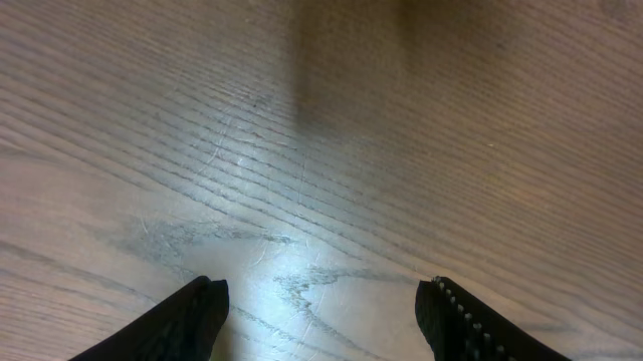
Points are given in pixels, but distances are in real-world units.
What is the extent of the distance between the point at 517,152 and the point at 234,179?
0.17 meters

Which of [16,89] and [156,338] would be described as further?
[16,89]

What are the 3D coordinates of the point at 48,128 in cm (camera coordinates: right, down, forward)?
(-14.9, -2.8, 17.5)

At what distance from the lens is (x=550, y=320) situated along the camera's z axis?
0.24m

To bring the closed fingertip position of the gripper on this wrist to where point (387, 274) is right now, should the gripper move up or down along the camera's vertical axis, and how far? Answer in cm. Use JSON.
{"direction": "down", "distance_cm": 2.8}

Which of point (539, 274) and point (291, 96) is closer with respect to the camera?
point (291, 96)

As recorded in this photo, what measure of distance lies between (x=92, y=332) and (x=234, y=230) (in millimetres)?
130

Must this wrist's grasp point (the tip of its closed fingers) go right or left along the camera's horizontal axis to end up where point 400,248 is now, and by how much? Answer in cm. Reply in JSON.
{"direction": "right", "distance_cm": 5.0}

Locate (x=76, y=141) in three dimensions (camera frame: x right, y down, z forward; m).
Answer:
(-0.136, -0.022, 0.178)

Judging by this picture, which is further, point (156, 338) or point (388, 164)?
point (388, 164)

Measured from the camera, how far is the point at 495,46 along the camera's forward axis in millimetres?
171

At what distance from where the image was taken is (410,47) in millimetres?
170

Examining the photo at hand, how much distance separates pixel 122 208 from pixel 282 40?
0.442 ft

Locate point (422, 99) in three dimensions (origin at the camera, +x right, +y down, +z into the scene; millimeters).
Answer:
(54, -45, 179)

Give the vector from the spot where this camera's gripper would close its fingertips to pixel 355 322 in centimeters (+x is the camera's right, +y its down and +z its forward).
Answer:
(2.3, 6.6, 13.4)

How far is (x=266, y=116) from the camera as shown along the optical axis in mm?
178

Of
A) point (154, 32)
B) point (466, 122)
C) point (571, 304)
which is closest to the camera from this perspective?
point (154, 32)

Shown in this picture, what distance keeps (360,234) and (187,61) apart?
0.14 metres

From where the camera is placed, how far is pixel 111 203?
0.19m

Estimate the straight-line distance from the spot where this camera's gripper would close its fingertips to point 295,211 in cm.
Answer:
10.5

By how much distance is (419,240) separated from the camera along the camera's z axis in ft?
0.69

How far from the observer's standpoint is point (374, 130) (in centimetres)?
18.4

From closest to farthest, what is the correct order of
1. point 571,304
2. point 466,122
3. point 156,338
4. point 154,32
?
point 156,338 → point 154,32 → point 466,122 → point 571,304

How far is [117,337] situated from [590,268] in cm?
27.8

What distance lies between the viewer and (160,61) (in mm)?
166

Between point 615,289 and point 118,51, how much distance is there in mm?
350

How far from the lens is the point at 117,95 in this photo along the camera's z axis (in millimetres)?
171
